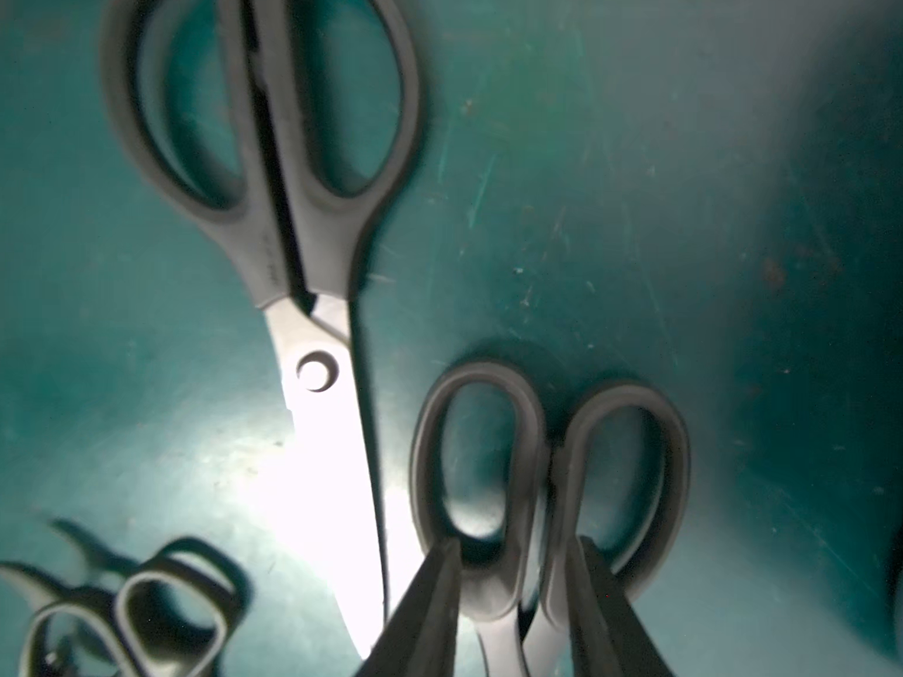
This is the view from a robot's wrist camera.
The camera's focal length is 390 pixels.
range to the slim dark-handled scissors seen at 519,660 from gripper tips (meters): 0.04
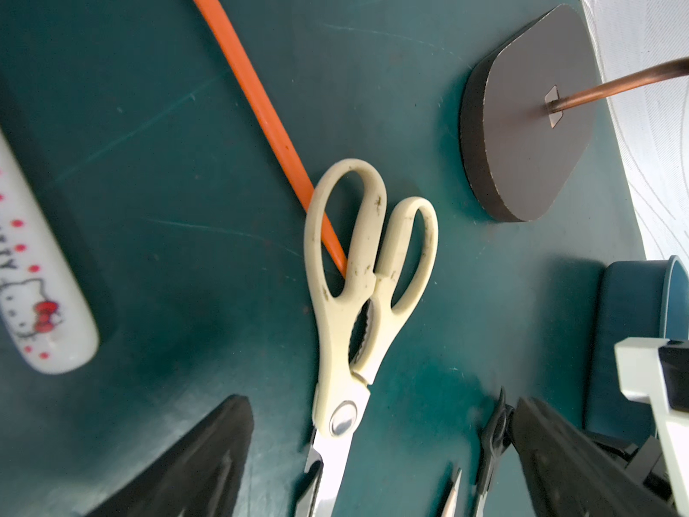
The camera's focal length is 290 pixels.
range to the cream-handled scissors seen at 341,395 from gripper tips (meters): 0.04
